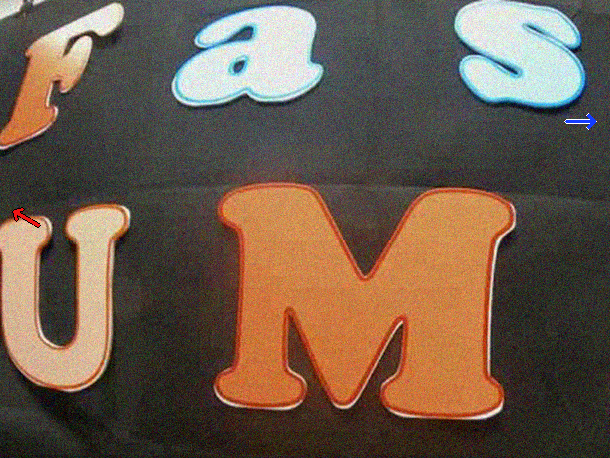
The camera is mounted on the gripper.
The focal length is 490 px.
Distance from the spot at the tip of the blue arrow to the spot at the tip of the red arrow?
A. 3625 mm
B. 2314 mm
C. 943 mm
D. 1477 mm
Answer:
C. 943 mm
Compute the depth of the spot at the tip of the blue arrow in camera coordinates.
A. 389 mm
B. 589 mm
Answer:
B. 589 mm
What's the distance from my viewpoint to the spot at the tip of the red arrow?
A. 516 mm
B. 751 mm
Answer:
B. 751 mm
